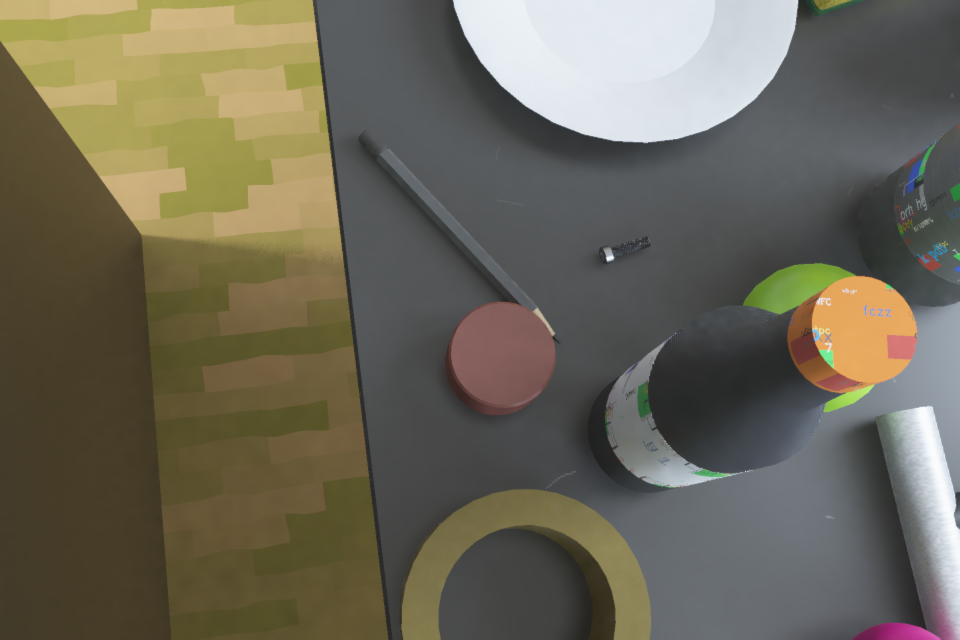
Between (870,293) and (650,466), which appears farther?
(650,466)

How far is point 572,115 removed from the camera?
1.698ft

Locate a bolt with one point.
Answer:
(622, 249)

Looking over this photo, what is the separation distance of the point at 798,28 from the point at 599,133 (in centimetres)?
14.2

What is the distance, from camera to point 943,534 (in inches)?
18.77

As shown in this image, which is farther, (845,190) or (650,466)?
(845,190)

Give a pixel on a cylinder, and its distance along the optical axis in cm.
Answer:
(499, 358), 47.4 cm

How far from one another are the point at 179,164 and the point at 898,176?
102.4 centimetres

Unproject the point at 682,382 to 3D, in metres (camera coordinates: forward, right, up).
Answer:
(0.355, 0.071, -0.022)

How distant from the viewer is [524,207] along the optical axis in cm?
52.2

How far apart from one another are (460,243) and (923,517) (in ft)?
0.848

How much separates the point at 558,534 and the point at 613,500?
51mm

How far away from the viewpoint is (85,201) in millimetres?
1026

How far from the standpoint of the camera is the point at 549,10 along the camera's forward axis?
1.787ft

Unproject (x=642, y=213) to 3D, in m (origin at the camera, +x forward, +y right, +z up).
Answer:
(0.527, 0.085, 0.056)

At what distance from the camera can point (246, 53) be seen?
1368 mm

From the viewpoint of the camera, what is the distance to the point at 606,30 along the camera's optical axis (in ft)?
1.789

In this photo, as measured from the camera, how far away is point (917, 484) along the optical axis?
484mm

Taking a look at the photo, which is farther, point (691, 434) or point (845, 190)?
point (845, 190)
